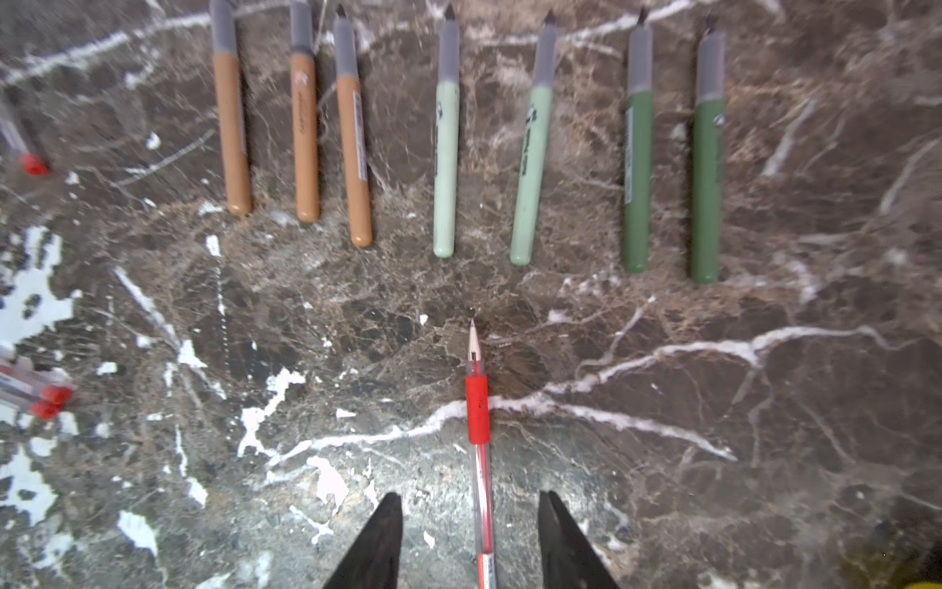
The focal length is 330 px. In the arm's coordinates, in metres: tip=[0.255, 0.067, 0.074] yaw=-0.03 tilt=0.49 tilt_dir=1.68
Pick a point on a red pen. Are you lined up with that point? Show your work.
Red pen: at (476, 381)
Going straight down, the gripper lands at: (488, 413)
Offset right in the image ≈ -0.005 m
Offset up in the image ≈ 0.014 m
Image right, in the arm's axes = (cos(yaw), sin(yaw)) = (cos(-0.03), sin(-0.03)) = (1.000, -0.030)
Image up, in the arm's axes = (-sin(yaw), cos(yaw)) = (0.030, 1.000)
Move = offset right × image right + offset up × image up = -0.005 × (1.000, -0.030) + 0.014 × (0.030, 1.000) = (-0.005, 0.014) m
Goal = tip + move = (0.255, 0.067) + (-0.005, 0.014) = (0.250, 0.081) m
Length of the move = √((-0.005)² + 0.014²) = 0.015 m
Lined up (within 0.02 m)? 0.015 < 0.02, so yes
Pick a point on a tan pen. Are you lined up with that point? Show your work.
Tan pen: at (223, 101)
Going straight down, the gripper lands at: (488, 413)
Offset right in the image ≈ -0.139 m
Offset up in the image ≈ 0.147 m
Image right, in the arm's axes = (cos(yaw), sin(yaw)) = (cos(-0.03), sin(-0.03)) = (1.000, -0.030)
Image up, in the arm's axes = (-sin(yaw), cos(yaw)) = (0.030, 1.000)
Move = offset right × image right + offset up × image up = -0.139 × (1.000, -0.030) + 0.147 × (0.030, 1.000) = (-0.135, 0.151) m
Goal = tip + move = (0.255, 0.067) + (-0.135, 0.151) = (0.120, 0.218) m
Length of the move = √((-0.135)² + 0.151²) = 0.203 m
Lined up (within 0.02 m)? 0.203 ≥ 0.02, so no
